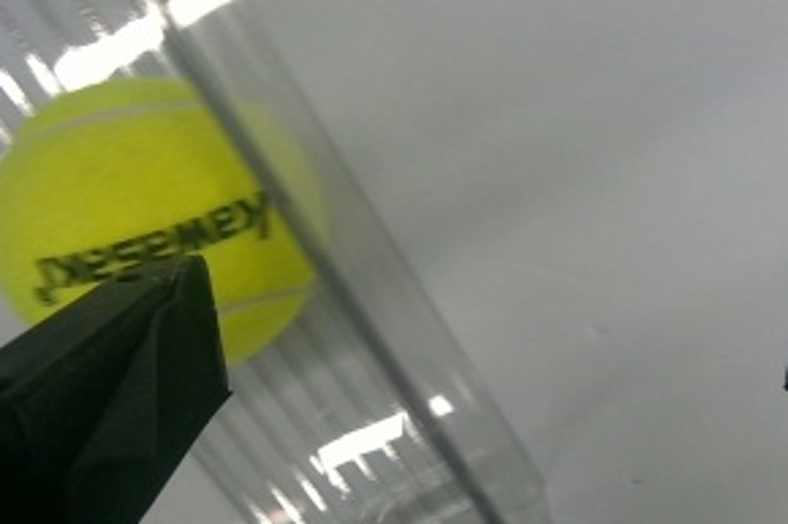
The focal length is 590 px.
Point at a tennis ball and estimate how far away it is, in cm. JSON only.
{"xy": [123, 188], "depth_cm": 10.3}
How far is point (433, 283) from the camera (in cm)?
17.8
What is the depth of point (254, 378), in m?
0.184
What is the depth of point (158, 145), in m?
0.104
